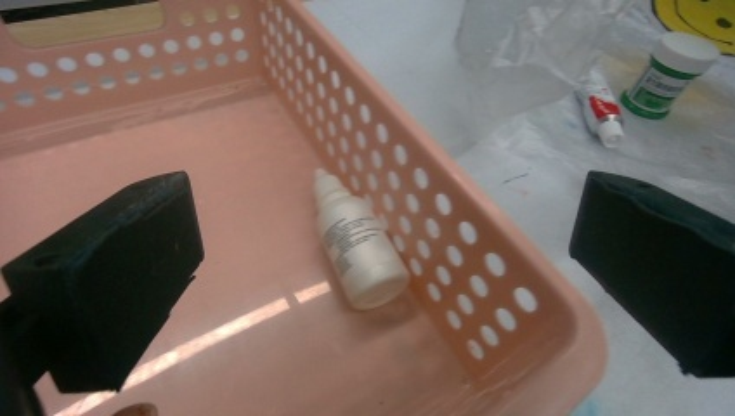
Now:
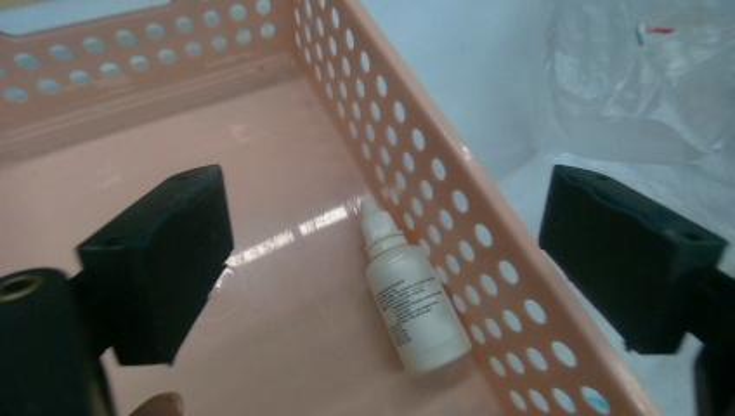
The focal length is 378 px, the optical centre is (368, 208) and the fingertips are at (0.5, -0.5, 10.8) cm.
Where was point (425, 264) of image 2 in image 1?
[367, 210]
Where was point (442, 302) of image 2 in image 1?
[380, 236]
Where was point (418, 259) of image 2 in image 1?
[360, 205]
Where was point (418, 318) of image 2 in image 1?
[357, 246]
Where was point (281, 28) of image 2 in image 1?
[253, 54]
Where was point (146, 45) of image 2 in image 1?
[139, 63]
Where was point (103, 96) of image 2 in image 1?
[98, 105]
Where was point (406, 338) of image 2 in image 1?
[347, 266]
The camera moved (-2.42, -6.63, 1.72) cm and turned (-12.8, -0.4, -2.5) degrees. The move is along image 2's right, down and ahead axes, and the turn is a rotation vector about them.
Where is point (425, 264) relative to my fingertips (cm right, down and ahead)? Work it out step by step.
Same point in image 1: (367, 210)
Lens distortion: small
Corrected for the turn = (367, 210) rotated by (12.8, 0.4, 2.5) degrees = (371, 124)
Shift in y = 124 - 264 = -140 px
Pixels from centre = 124 - 208 = -84 px
Depth = (focal length * move down - pixels from centre * move ahead) / shift = (378 * (-6.63) - (-84) * 1.72) / (-140) = (-2506.14 - (-144.48)) / (-140) = -2361.66 / (-140) = 16.9 cm
Right of the camera = (x - centre x) * depth / focal length = (425 - 368) * 16.9 / 378 = 2.5 cm
Down from the camera = (y - centre y) * depth / focal length = (264 - 208) * 16.9 / 378 = 2.5 cm
From the fingertips = (right, down, depth) - fingertips = (2.5, 2.5, 16.9) - (0.5, -0.5, 10.8) = (2.0, 3.0, 6.1) cm
Between the fingers? no
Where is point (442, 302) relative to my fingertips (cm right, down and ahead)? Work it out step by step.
Same point in image 1: (380, 236)
Lens distortion: small
Corrected for the turn = (380, 236) rotated by (12.8, 0.4, 2.5) degrees = (383, 152)
Shift in y = 152 - 302 = -150 px
Pixels from centre = 152 - 208 = -56 px
Depth = (focal length * move down - pixels from centre * move ahead) / shift = (378 * (-6.63) - (-56) * 1.72) / (-150) = (-2506.14 - (-96.32)) / (-150) = -2409.82 / (-150) = 16.1 cm
Right of the camera = (x - centre x) * depth / focal length = (442 - 368) * 16.1 / 378 = 3.2 cm
Down from the camera = (y - centre y) * depth / focal length = (302 - 208) * 16.1 / 378 = 4.0 cm
From the fingertips = (right, down, depth) - fingertips = (3.2, 4.0, 16.1) - (0.5, -0.5, 10.8) = (2.7, 4.5, 5.3) cm
Between the fingers? no
